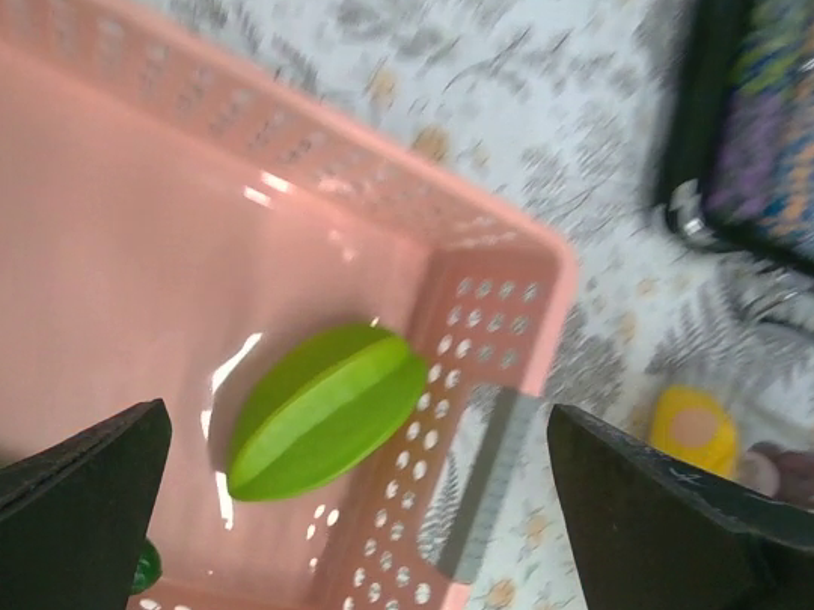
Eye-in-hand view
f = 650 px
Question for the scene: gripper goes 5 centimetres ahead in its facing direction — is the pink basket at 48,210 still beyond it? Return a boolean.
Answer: True
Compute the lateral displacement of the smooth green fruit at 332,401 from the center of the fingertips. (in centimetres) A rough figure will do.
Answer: I'd say 1 centimetre to the left.
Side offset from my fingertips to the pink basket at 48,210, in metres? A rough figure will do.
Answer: 0.12 metres to the left.
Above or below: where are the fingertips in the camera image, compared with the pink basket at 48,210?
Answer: The fingertips appear below the pink basket at 48,210 in the camera image.
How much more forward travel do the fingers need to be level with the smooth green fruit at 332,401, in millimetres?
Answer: Looks like 67 millimetres.
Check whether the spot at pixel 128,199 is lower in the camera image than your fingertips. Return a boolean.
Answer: False.
